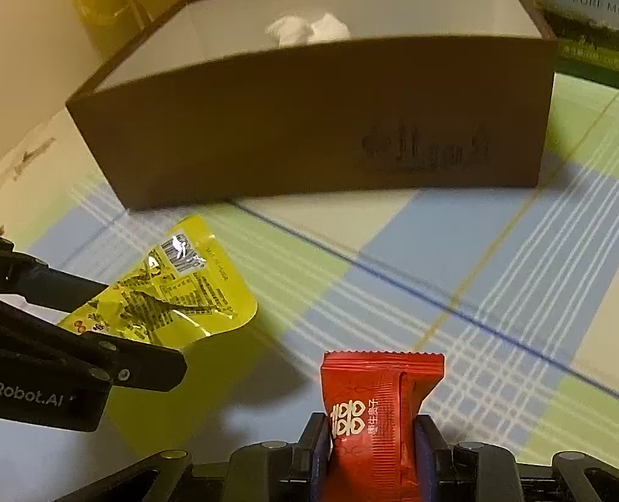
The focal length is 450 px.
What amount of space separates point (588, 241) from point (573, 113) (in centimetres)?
16.6

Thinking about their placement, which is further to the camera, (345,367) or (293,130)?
(293,130)

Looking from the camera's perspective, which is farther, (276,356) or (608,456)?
(276,356)

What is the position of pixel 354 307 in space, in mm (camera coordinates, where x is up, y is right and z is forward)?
(-33, 26, 265)

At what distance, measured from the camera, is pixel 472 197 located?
0.306 metres

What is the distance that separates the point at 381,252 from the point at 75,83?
5.397 feet

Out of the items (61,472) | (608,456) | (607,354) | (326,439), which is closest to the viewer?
(326,439)

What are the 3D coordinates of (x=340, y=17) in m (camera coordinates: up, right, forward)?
(0.259, 0.026, 0.459)

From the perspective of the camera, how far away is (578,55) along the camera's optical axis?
0.381 m

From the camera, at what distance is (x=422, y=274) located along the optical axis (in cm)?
27.0

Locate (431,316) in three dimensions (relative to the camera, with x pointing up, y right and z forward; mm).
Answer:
(-36, 68, 248)

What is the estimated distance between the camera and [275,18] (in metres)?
0.472

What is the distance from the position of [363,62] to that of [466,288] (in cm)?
14.7

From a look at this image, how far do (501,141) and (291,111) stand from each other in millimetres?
138

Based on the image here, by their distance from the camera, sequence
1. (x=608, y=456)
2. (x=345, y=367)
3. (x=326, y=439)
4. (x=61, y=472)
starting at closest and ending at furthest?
(x=326, y=439) → (x=345, y=367) → (x=608, y=456) → (x=61, y=472)

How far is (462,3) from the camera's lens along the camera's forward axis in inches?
16.48

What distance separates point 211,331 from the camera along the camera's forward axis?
19.9 centimetres

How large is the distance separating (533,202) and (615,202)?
0.211ft

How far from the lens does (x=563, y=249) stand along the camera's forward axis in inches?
10.15

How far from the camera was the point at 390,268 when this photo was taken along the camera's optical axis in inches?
10.97

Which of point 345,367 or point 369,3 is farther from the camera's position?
point 369,3

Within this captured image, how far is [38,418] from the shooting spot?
0.102 meters

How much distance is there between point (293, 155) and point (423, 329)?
0.501 ft
